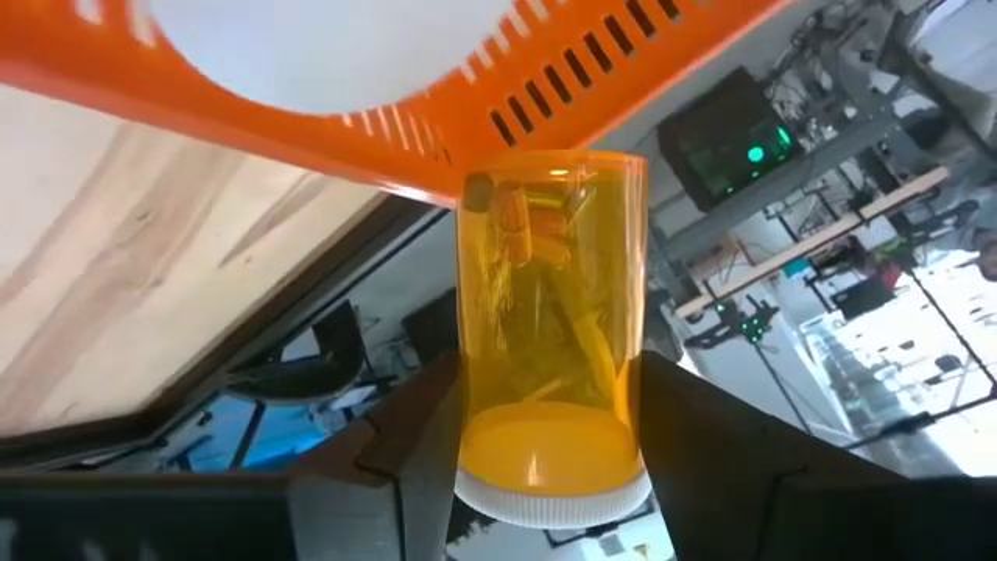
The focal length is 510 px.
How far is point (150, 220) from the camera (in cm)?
18.0
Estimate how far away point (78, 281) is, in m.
0.197
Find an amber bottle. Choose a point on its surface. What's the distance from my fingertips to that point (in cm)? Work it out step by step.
Where the fingertips would meet: pixel (550, 371), depth ≈ 10.9 cm
Amber bottle: pixel (549, 326), depth ≈ 9.0 cm
Forward = object depth - fingertip depth = 9.0 - 10.9 = -1.9 cm
Right of the fingertips ≈ -0.2 cm
Down from the fingertips ≈ -1.1 cm
Total distance = √(forward² + right² + down²) = √((-1.9)² + (-0.2)² + (-1.1)²) = 2.2 cm
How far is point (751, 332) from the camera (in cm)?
278.3
